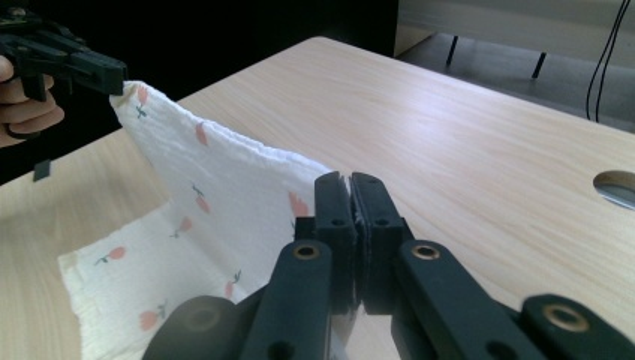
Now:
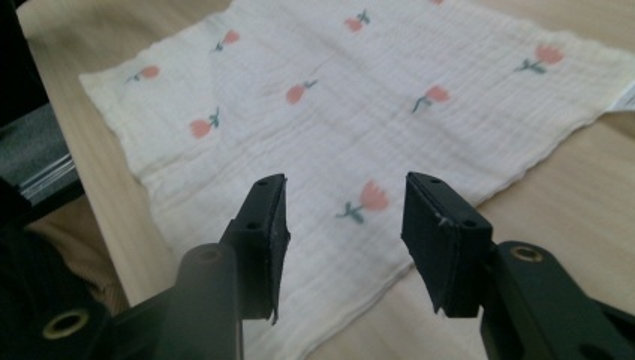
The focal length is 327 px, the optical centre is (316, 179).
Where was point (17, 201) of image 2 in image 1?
out of view
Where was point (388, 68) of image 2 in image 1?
hidden
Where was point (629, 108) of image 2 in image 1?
out of view
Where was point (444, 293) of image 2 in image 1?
on the gripper
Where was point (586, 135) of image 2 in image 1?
out of view
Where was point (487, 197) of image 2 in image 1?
out of view
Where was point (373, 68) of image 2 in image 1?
hidden
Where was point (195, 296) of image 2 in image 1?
on the gripper
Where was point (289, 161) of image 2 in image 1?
out of view
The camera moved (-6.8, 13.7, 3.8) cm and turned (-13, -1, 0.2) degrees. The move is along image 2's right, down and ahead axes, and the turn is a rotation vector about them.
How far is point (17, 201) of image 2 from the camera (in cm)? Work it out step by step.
Match in image 1: out of view, so can't triangulate
Depth: about 44.2 cm
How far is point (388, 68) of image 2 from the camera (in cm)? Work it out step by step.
Match in image 1: hidden, so can't triangulate
Depth: about 22.4 cm
